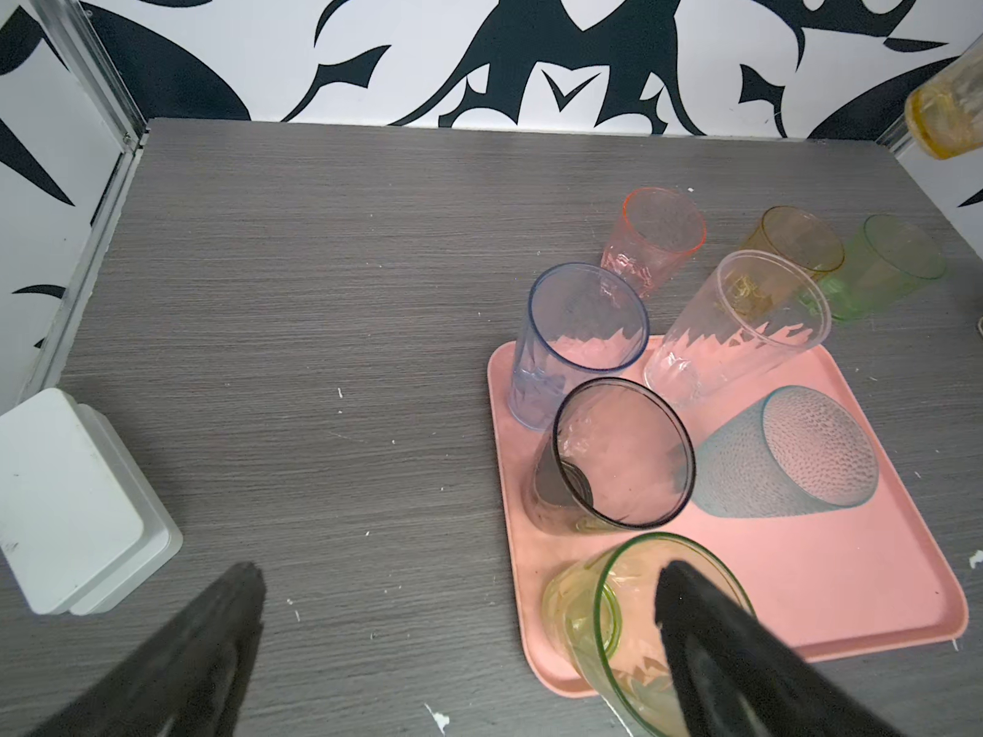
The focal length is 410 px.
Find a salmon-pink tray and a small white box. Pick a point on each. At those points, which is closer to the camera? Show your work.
Salmon-pink tray: at (849, 581), depth ≈ 35.0 cm
Small white box: at (87, 533), depth ≈ 26.6 cm
Depths: 26.6 < 35.0
Answer: small white box
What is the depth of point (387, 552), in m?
0.33
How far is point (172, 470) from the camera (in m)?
0.34
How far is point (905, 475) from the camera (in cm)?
40.5
